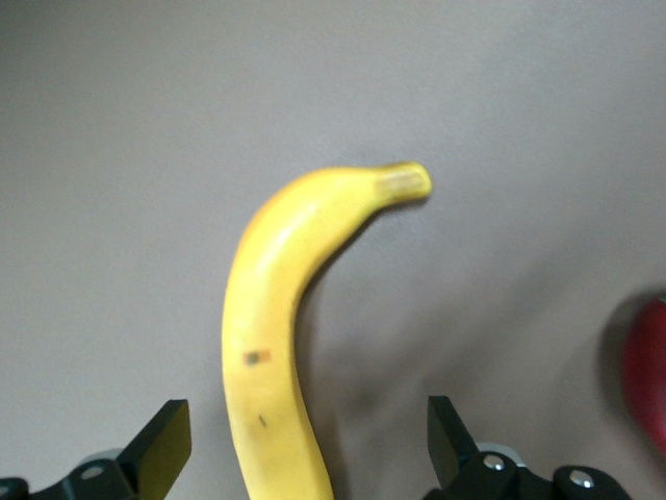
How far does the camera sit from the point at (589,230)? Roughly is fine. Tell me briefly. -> That's 8 inches.
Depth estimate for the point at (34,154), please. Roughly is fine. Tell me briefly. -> The camera is 8 inches from the point at (34,154).
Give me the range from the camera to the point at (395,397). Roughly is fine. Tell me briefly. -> Estimated at 8 inches.
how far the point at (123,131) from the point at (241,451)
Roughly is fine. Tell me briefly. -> Roughly 7 inches in a straight line.
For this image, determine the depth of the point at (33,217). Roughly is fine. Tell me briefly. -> I'd estimate 8 inches.
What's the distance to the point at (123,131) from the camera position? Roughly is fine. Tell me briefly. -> It's about 8 inches away.
